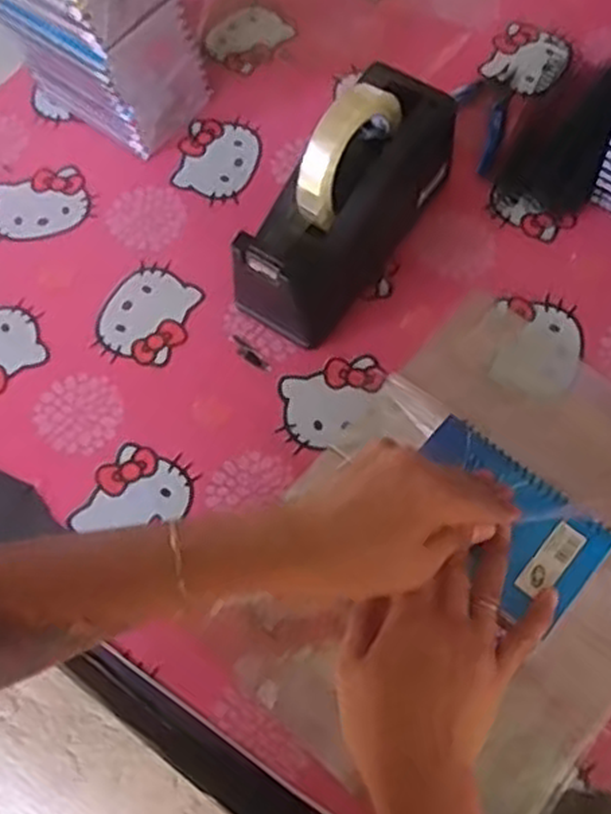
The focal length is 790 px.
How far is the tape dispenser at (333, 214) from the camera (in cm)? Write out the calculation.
Edge pixels: (431, 86), (261, 323)
Real size ~ 21.5 cm
Size in pixels = sqrt((431 - 261)**2 + (323 - 86)**2) = 292 px
Depth = focal length * real size / size in pixels = 790 * 21.5 / 292 = 58.2 cm
